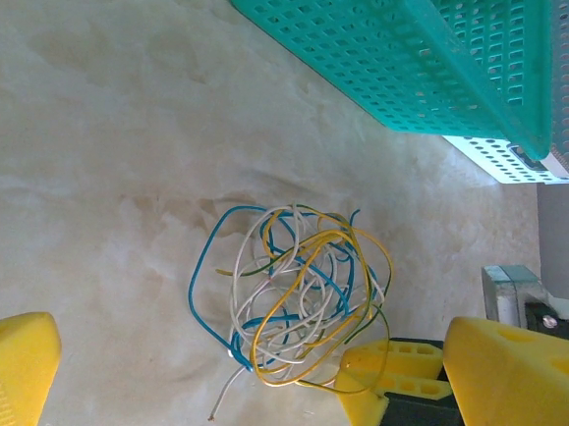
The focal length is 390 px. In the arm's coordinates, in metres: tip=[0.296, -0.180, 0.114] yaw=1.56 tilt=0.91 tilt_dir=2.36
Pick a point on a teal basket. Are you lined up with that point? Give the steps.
Teal basket: at (403, 43)
Going straight down, the gripper lands at: (97, 296)
Offset right in the picture ~ 0.115 m
Offset up in the picture ~ 0.125 m
Picture right, in the arm's axes = (cos(yaw), sin(yaw)) = (cos(1.56), sin(1.56)) = (0.011, 1.000)
Picture up, in the arm's axes = (-sin(yaw), cos(yaw)) = (-1.000, 0.011)
Move = offset right * picture right + offset up * picture up = 0.115 * (0.011, 1.000) + 0.125 * (-1.000, 0.011) = (-0.124, 0.116) m
Goal = tip + move = (0.296, -0.180) + (-0.124, 0.116) = (0.172, -0.064) m
Length of the move = sqrt((-0.124)**2 + 0.116**2) = 0.170 m
Lined up (within 0.02 m)? 0.170 >= 0.02, so no
